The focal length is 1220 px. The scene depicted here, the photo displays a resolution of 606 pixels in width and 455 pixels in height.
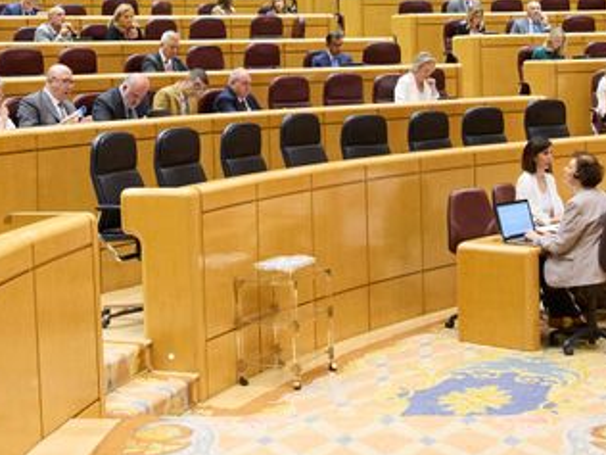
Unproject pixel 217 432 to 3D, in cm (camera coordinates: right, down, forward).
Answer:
(-30, 71, 427)

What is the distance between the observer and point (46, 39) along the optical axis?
9.07 meters

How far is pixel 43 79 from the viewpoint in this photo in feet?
24.2

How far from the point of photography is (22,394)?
3865mm

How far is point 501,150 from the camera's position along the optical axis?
299 inches

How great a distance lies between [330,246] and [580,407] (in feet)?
5.53

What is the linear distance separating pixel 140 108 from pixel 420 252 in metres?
1.82

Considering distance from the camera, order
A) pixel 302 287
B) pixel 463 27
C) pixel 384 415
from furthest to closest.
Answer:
pixel 463 27 > pixel 302 287 > pixel 384 415

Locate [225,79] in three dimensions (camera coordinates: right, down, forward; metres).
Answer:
(-0.58, -1.09, 8.94)

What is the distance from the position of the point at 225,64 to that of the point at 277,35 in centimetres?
108

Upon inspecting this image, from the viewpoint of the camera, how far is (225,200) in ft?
17.9

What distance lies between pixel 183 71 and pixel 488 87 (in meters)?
3.14

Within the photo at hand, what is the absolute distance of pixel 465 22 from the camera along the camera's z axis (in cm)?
1182

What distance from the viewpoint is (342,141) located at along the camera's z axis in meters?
7.28

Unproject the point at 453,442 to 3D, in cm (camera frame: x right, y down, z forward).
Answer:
(51, 74, 433)

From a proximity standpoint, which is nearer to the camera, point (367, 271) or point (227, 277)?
point (227, 277)

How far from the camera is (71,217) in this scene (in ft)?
15.0

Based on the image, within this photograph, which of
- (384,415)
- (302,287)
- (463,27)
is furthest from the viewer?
(463,27)

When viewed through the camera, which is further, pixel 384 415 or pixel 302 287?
pixel 302 287

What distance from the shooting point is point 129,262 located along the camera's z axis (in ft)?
21.9

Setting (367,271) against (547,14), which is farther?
(547,14)

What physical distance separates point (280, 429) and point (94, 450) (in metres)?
0.72

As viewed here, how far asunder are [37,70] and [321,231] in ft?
9.21
